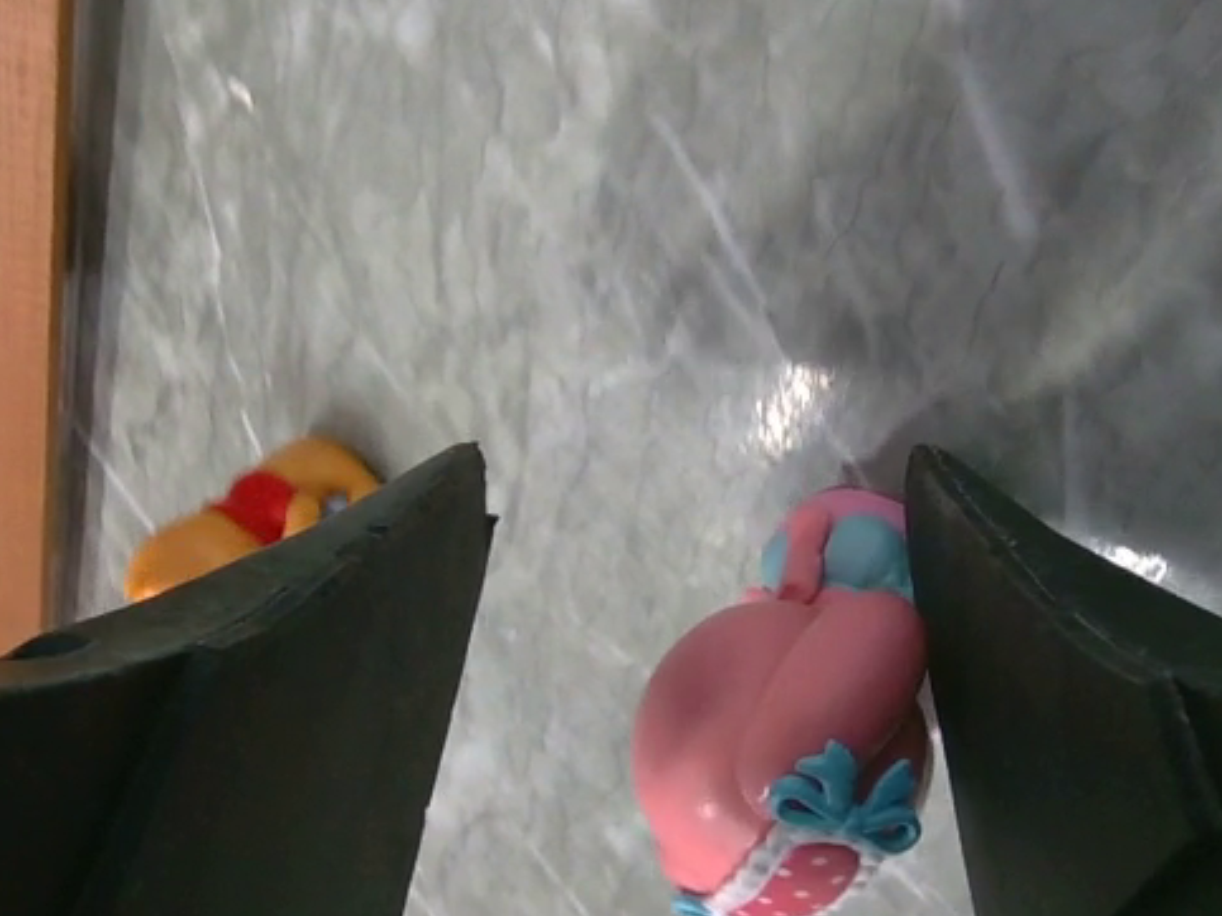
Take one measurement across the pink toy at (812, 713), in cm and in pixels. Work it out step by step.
Physical size ≈ 3.8 cm
Edges: (638, 713), (922, 713)
Apparent size = 922 - 638 = 284 px
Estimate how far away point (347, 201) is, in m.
0.194
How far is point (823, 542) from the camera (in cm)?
14.5
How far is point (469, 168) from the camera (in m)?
0.174
